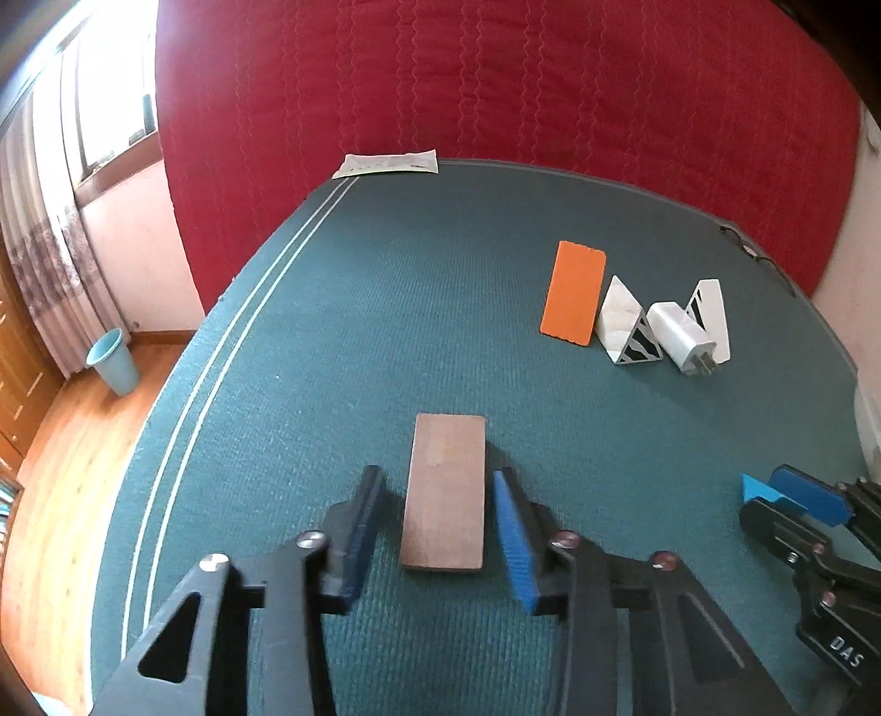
Does a 5.5 centimetres opening suffice to grasp the brown wooden block near column 447, row 491 across its width?
yes
Which is closer to the camera if you compare the green table near column 386, row 331 and the brown wooden block near column 447, row 491? Reply in plain English.
Looking at the green table near column 386, row 331 and the brown wooden block near column 447, row 491, the camera sits closer to the brown wooden block.
How much distance lies between the paper sheet near column 389, row 161 and the brown wooden block near column 447, row 491, point to point? Reply in plain English.
Between the paper sheet near column 389, row 161 and the brown wooden block near column 447, row 491, the distance is 47.8 centimetres.
